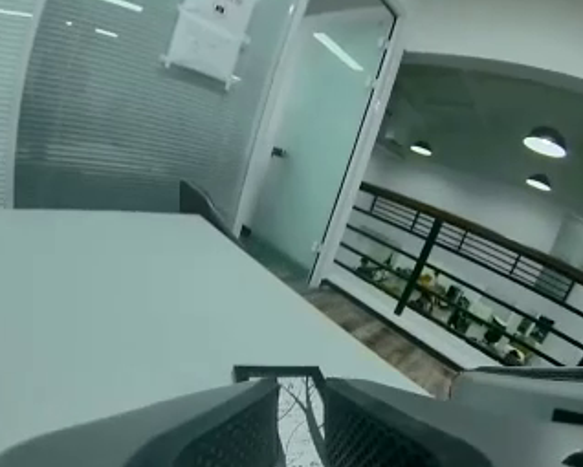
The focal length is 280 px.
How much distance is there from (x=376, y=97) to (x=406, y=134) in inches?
153.18

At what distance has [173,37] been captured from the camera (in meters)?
1.045

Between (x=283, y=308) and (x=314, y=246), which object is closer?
(x=283, y=308)

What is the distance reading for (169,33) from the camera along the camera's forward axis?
3.377 feet

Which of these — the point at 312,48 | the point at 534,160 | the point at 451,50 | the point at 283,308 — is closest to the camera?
the point at 283,308

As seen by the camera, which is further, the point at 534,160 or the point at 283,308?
the point at 534,160

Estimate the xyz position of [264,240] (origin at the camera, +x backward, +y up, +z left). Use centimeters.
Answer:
(-301.1, -7.8, 29.0)

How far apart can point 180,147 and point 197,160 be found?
0.113 meters

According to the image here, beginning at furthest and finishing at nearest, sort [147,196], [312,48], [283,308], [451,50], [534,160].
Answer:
[534,160], [312,48], [451,50], [147,196], [283,308]

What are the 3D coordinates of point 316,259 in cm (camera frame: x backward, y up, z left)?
(-255.5, -23.8, -23.0)

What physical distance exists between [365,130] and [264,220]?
1.400 metres

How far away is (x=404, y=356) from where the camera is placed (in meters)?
1.825

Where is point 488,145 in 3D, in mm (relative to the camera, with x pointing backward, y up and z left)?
(-5166, 1976, -4265)

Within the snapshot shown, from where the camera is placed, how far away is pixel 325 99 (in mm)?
2412

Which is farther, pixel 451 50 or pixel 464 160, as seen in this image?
pixel 464 160

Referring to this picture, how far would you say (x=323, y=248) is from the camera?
98.43 inches

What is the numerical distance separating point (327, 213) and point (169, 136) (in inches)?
60.53

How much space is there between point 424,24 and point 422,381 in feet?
9.332

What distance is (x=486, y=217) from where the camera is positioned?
5792 millimetres

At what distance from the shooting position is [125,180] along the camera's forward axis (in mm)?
1179

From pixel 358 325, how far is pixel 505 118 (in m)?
5.311

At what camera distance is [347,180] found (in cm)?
231.6

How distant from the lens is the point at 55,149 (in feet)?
3.035
